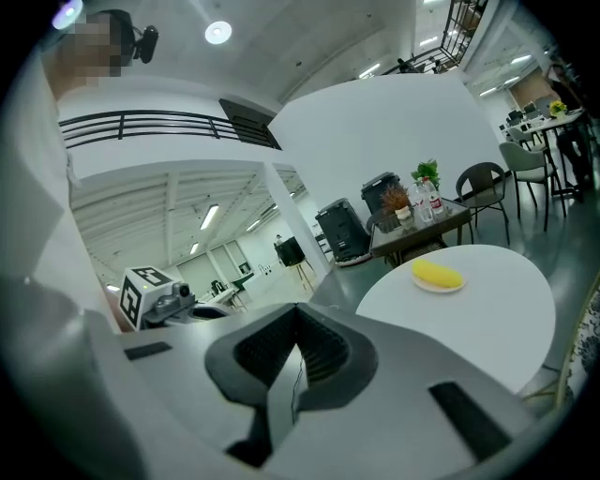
Which is more close to camera, pixel [219, 241] or pixel [292, 217]?
pixel [292, 217]
Estimate depth: pixel [273, 127]. In m, please.
3.09
If I'm looking through this camera, how far away is pixel [252, 267] (m)?
5.49
